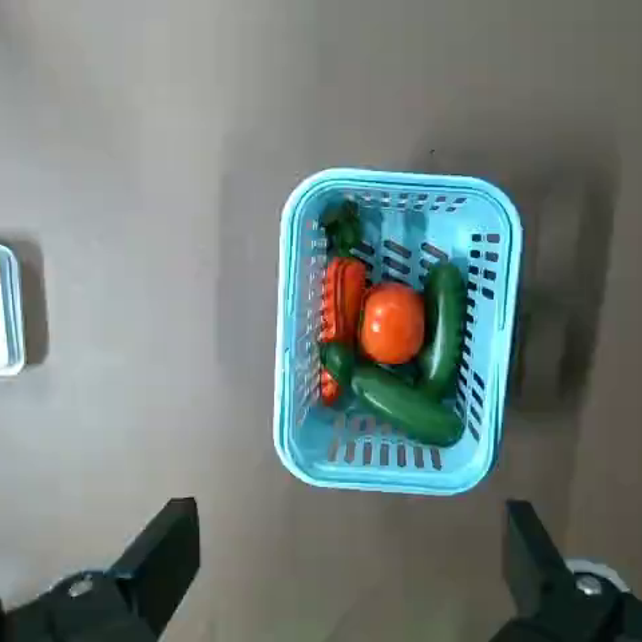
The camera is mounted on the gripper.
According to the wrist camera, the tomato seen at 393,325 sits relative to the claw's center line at 11 mm up.
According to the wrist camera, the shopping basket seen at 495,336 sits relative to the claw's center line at 10 mm up.
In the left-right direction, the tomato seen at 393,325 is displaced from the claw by 18 mm right.
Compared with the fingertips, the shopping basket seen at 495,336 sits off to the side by 104 mm right.
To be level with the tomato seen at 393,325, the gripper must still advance 361 mm.
